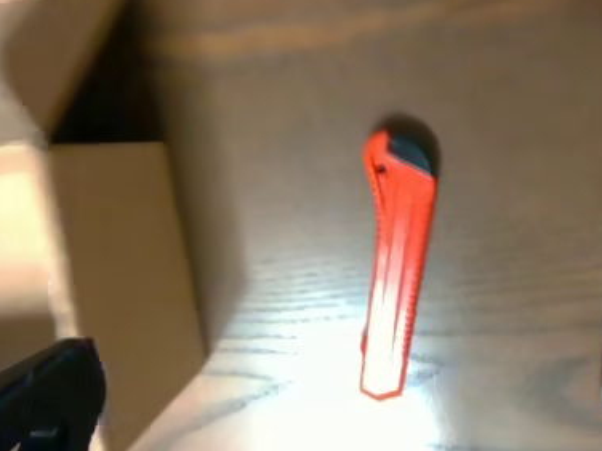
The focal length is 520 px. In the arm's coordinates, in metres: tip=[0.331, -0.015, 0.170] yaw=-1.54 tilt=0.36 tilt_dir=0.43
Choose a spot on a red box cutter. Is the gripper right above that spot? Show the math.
Red box cutter: at (404, 181)
Where the gripper would land: (402, 223)
Error right in the image ≈ 0.001 m
Error up in the image ≈ 0.022 m
Image right, in the arm's axes = (cos(yaw), sin(yaw)) = (cos(-1.54), sin(-1.54)) = (0.031, -1.000)
Image up, in the arm's axes = (-sin(yaw), cos(yaw)) = (1.000, 0.031)
Move = error right × image right + error up × image up = 0.001 × (0.031, -1.000) + 0.022 × (1.000, 0.031) = (0.022, 0.000) m
Goal = tip + move = (0.331, -0.015) + (0.022, 0.000) = (0.353, -0.015) m
Length of the move = √(0.022² + 0.000²) = 0.022 m
Lined up (within 0.02 m)? 0.022 ≥ 0.02, so no
